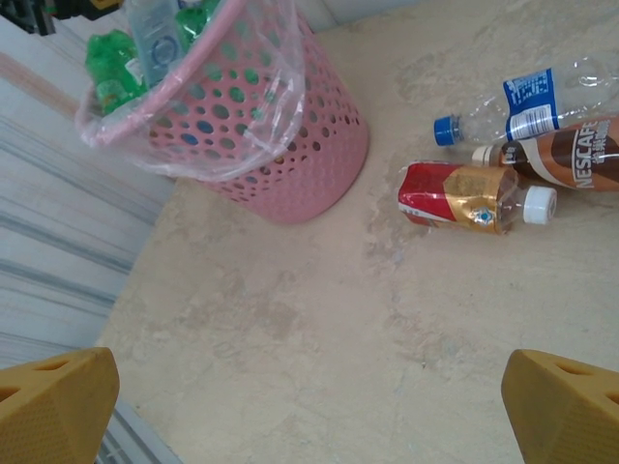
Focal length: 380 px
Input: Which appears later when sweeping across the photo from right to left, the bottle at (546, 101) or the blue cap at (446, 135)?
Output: the blue cap
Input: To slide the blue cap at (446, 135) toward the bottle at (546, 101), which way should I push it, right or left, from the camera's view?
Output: right
